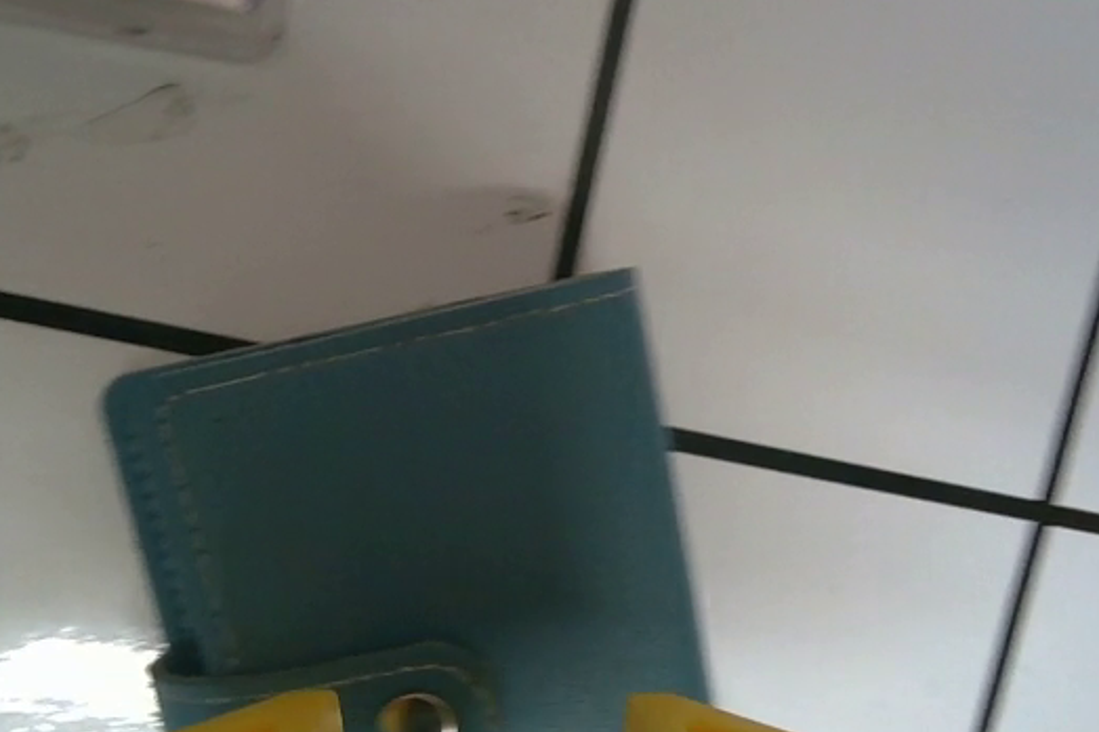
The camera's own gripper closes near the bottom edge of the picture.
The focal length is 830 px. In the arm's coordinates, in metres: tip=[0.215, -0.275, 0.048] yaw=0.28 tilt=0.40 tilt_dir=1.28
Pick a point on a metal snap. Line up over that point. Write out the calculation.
Metal snap: pixel (417, 722)
Where the gripper would land: (446, 653)
Offset right in the picture ≈ -0.004 m
Offset up in the picture ≈ -0.010 m
Picture right, in the arm's axes = (cos(yaw), sin(yaw)) = (cos(0.28), sin(0.28)) = (0.961, 0.276)
Picture up, in the arm's axes = (-sin(yaw), cos(yaw)) = (-0.276, 0.961)
Move = offset right × picture right + offset up × picture up = -0.004 × (0.961, 0.276) + (-0.010) × (-0.276, 0.961) = (-0.001, -0.011) m
New position = tip + move = (0.215, -0.275) + (-0.001, -0.011) = (0.214, -0.286) m
Length of the move = √((-0.001)² + (-0.011)²) = 0.011 m
Lined up before the move (within 0.02 m)? 0.011 < 0.02, so yes
